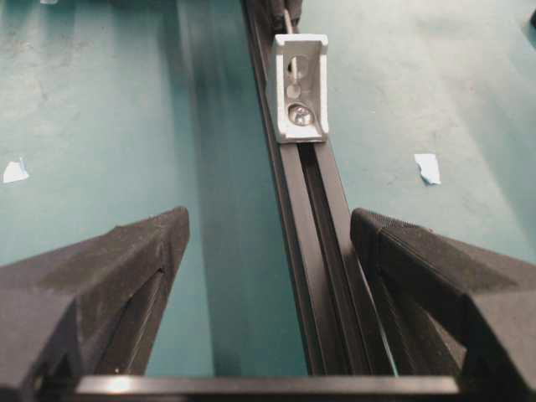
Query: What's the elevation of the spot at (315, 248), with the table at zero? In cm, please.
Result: 3.6 centimetres
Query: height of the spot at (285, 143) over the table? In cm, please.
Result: 3.6 centimetres
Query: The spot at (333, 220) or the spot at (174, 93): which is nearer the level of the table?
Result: the spot at (174, 93)
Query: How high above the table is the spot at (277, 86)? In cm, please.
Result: 5.0 centimetres
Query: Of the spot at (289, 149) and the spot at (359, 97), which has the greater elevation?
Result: the spot at (289, 149)
